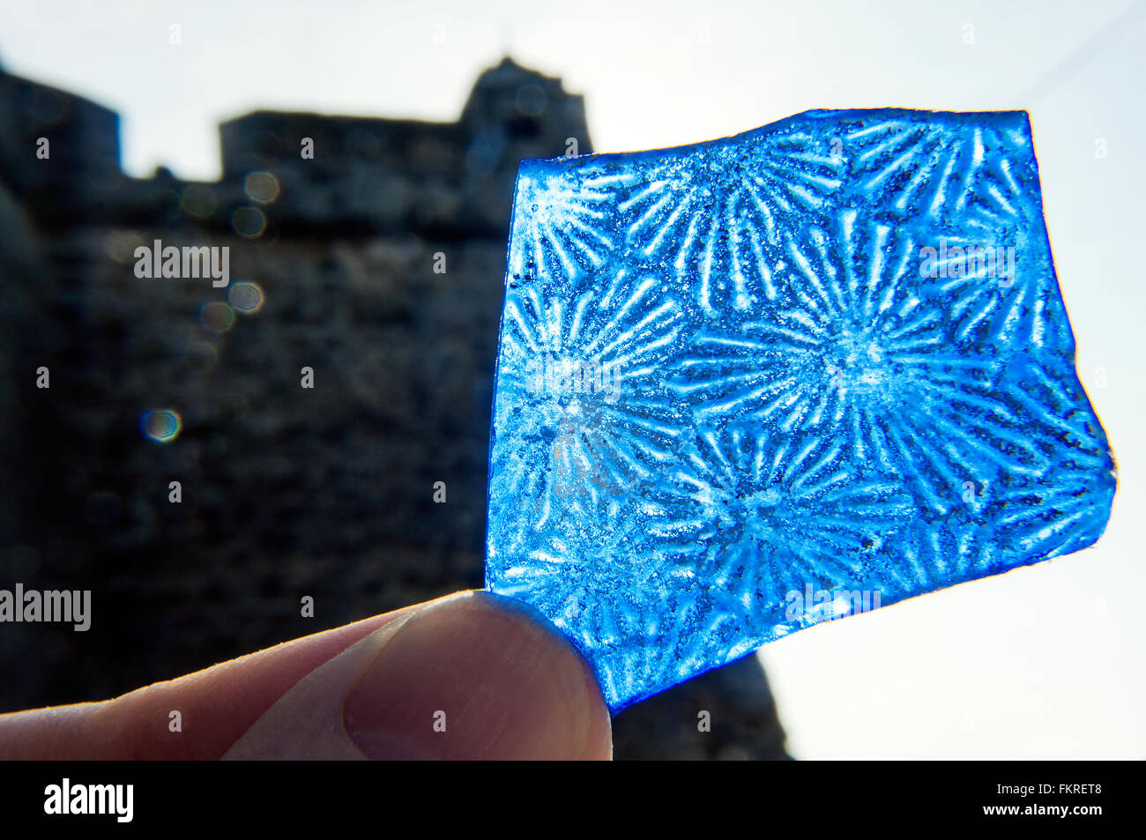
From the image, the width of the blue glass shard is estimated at 0.037 meters.
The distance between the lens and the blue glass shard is 0.049 meters.
